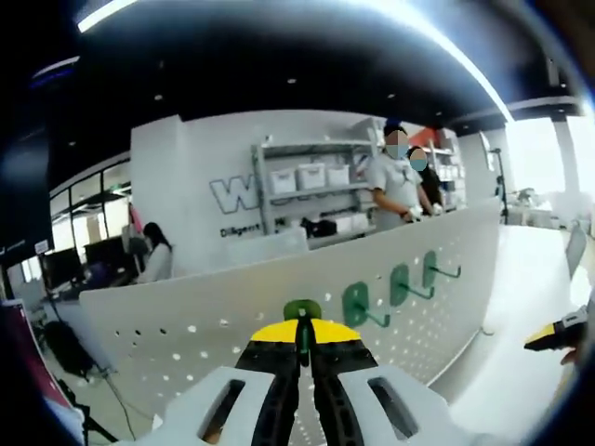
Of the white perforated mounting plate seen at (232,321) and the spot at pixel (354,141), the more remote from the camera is the spot at pixel (354,141).
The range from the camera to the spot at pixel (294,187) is 6.6 feet.
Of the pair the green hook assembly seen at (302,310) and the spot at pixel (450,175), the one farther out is the spot at pixel (450,175).
